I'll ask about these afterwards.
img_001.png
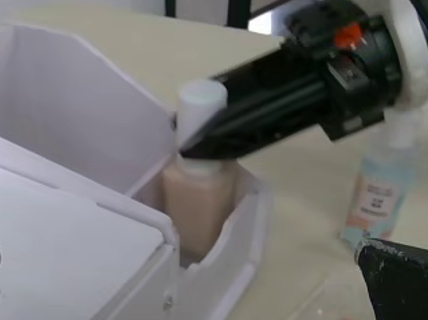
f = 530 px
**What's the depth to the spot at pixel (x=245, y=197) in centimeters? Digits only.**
30.7

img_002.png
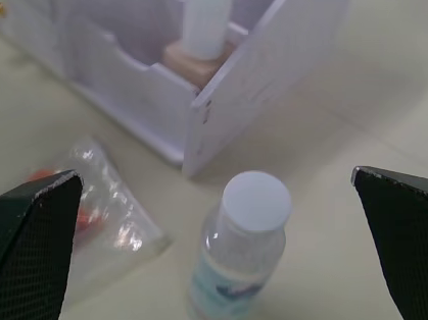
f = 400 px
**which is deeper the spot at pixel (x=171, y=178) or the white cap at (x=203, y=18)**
spot at pixel (x=171, y=178)

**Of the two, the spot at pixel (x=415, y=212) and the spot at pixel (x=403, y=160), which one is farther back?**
spot at pixel (x=403, y=160)

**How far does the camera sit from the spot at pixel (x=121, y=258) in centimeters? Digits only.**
22.4

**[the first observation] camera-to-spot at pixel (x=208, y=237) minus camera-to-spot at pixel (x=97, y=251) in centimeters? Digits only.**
11.3

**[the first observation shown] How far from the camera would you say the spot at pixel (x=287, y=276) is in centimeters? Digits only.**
35.1

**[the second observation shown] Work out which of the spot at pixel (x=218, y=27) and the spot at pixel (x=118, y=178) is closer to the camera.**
spot at pixel (x=218, y=27)

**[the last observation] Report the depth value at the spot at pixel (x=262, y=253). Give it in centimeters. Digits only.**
14.0

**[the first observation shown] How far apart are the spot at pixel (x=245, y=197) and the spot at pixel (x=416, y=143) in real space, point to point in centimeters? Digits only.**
10.5

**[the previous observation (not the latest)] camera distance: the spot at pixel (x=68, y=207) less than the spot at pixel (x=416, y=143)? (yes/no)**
yes

